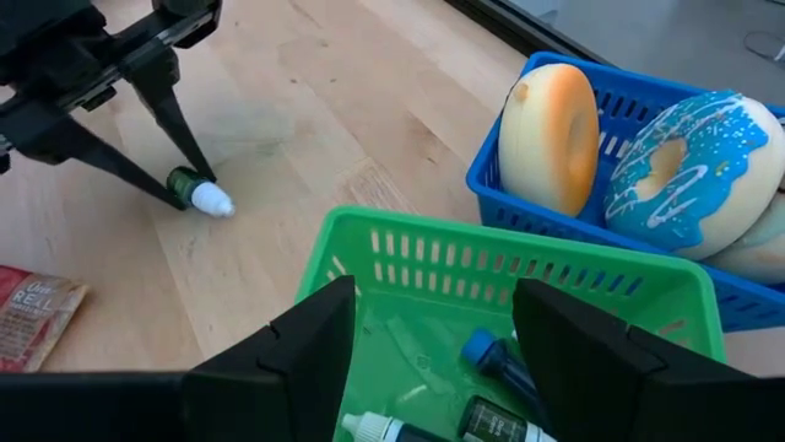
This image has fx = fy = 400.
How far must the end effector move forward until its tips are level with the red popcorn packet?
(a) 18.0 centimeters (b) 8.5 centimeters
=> b
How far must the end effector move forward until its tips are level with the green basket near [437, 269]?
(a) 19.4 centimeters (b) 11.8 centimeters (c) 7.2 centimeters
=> c
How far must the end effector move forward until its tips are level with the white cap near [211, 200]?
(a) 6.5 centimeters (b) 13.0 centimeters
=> b
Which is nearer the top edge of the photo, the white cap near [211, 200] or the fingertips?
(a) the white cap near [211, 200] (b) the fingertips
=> a
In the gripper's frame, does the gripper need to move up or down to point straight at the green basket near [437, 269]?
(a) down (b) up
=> a
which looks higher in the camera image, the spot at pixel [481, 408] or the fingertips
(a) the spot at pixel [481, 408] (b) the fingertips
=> b
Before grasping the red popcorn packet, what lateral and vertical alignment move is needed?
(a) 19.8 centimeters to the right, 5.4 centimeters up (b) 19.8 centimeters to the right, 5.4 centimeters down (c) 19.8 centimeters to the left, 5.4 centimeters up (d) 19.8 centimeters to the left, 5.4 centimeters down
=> d
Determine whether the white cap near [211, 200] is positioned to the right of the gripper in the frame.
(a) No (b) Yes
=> a
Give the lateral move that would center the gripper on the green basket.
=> 1.0 centimeters to the right
